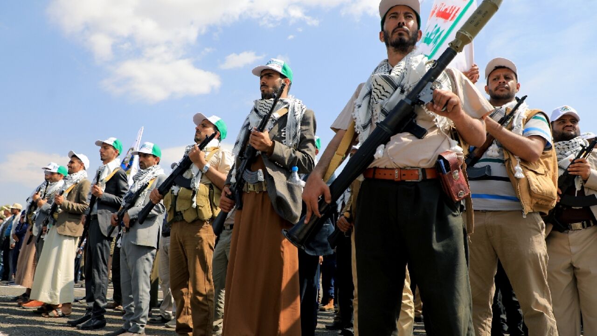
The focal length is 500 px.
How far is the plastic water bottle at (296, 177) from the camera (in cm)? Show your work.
Endpoints: (291, 167), (302, 188)
Physical size ≈ 20.0 cm
Size in the image = √((302 − 291)² + (188 − 167)²) = 24 px
Depth = focal length × physical size / size in the image = 500 × 20.0 / 24 = 416.7 cm
